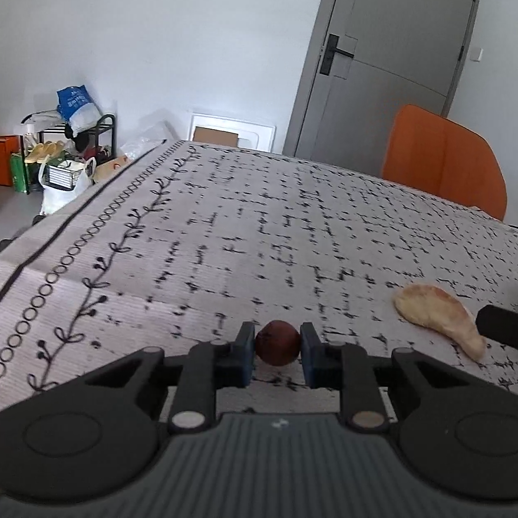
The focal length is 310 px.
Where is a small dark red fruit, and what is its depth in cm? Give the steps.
Pixel: (277, 348)
Endpoints: (276, 366), (280, 320)
Size in pixels = √((280 - 276)² + (366 - 320)²) = 46 px
Actual size ≈ 2.1 cm
Depth = focal length × actual size / size in pixels = 310 × 2.1 / 46 = 14.2 cm
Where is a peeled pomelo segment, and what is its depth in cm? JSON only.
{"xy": [439, 318], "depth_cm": 21.3}
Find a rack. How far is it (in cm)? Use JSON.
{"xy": [112, 127], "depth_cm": 146.0}
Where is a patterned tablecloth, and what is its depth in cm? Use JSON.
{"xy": [240, 237], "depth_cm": 25.3}
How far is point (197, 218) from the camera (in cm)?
26.8
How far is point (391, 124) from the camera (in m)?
1.541
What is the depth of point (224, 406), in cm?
13.7
